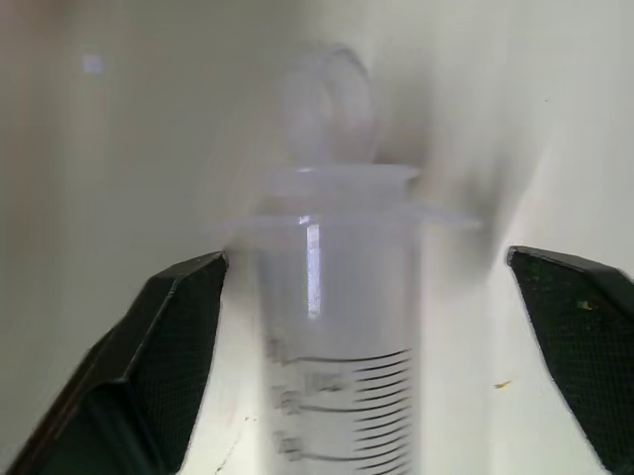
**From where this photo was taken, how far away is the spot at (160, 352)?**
~2.5 inches.

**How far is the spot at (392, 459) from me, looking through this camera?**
~3.2 inches.

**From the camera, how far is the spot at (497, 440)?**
~4.1 inches.

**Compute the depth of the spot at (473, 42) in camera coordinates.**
~3.9 inches.

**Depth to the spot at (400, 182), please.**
~3.5 inches.

